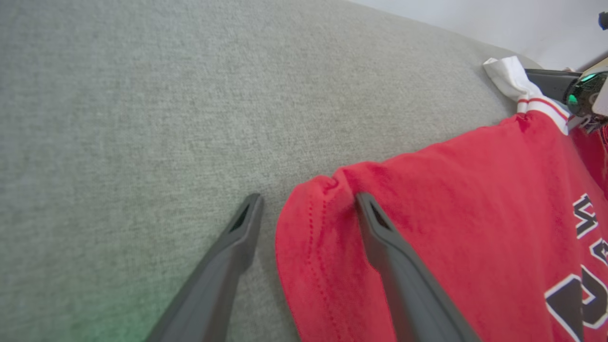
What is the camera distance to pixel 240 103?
10.9 centimetres

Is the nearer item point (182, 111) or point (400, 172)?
point (182, 111)

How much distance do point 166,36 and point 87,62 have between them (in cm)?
3.7

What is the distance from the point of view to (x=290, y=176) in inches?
4.07

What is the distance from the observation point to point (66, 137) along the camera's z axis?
0.261 ft

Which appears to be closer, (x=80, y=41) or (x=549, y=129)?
(x=80, y=41)

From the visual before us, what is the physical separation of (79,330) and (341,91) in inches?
5.86

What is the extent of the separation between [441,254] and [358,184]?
0.055 m

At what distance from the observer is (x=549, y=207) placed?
171 mm

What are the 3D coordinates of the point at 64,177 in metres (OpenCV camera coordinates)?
(-0.081, -0.001, 0.075)

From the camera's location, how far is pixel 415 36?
0.206 meters

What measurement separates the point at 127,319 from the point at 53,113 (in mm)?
79

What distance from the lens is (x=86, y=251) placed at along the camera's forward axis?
0.070m

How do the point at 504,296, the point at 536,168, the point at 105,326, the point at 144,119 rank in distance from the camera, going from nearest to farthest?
the point at 105,326 → the point at 144,119 → the point at 504,296 → the point at 536,168

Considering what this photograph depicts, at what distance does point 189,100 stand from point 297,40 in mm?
82

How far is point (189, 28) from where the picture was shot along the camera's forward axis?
0.120 m

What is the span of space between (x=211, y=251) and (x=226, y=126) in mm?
55

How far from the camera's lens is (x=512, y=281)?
12.2 centimetres

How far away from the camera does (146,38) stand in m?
0.108

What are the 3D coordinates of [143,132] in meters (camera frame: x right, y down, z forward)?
(-0.063, -0.019, 0.089)

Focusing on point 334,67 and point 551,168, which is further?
point 551,168

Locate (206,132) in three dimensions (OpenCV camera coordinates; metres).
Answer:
(-0.041, -0.021, 0.098)

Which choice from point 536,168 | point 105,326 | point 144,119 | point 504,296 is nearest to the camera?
point 105,326
